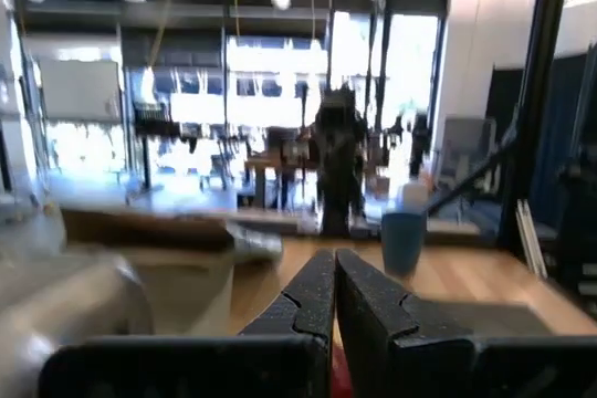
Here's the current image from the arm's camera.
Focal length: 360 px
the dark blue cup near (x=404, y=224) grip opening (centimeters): 6.8
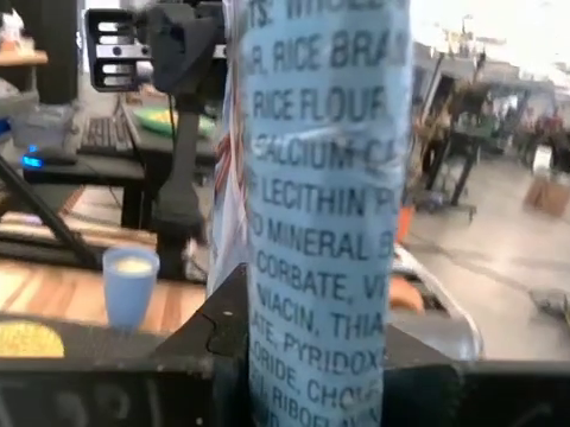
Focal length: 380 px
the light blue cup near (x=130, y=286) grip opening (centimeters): 6.8
